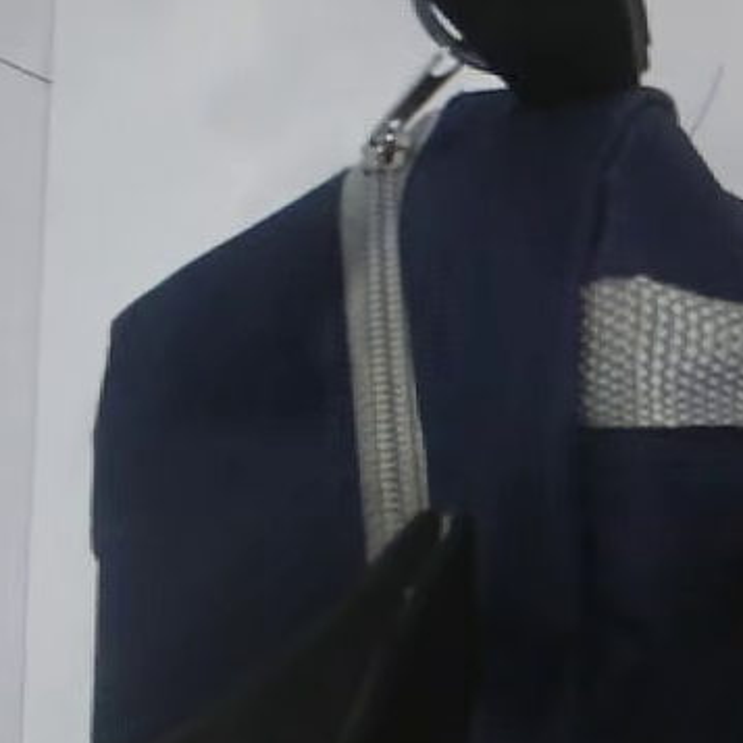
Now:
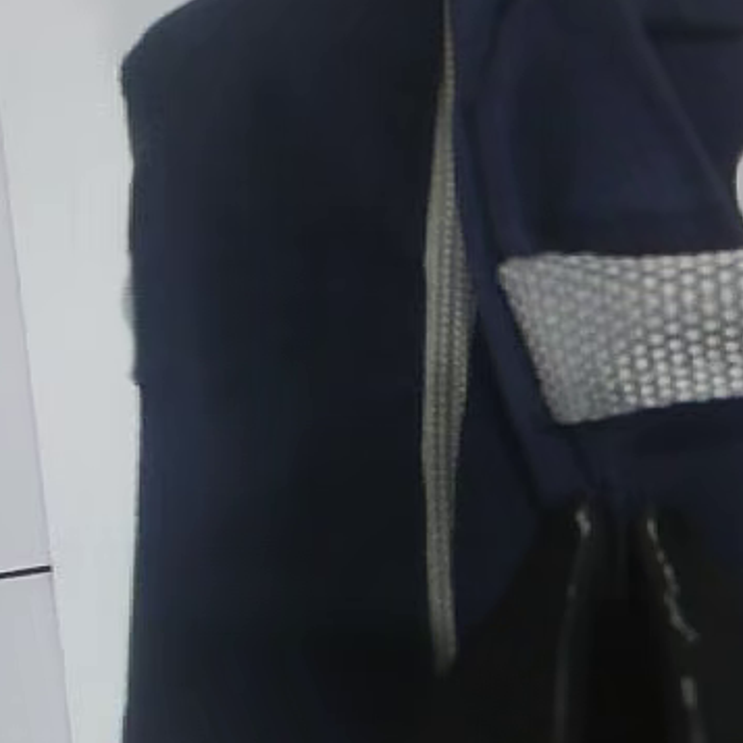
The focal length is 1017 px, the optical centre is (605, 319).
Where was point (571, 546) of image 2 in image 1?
on the gripper
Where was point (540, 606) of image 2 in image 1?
on the gripper
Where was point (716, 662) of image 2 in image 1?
on the gripper
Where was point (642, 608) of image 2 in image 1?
on the gripper
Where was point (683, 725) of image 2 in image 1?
on the gripper
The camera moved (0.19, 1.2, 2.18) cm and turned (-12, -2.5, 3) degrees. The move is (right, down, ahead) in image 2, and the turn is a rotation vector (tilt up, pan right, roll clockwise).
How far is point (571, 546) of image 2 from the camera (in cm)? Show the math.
Same point in image 1: it moves with the camera, so can't triangulate
Estimated depth: about 10.5 cm
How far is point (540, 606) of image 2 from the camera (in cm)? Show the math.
Same point in image 1: it moves with the camera, so can't triangulate
Estimated depth: about 9.3 cm
